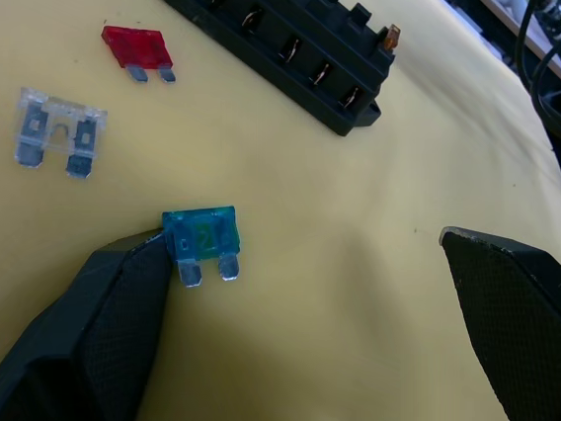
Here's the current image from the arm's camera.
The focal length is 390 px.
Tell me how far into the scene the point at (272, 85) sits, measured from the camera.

6.2 inches, roughly.

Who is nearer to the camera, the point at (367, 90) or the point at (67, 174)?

I'd say the point at (67, 174).

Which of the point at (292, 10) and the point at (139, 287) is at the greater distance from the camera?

The point at (292, 10).

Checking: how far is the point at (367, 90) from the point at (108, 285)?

Approximately 4.9 inches.

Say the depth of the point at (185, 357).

Close to 3.3 inches.

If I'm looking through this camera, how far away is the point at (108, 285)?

The depth is 2.6 inches.

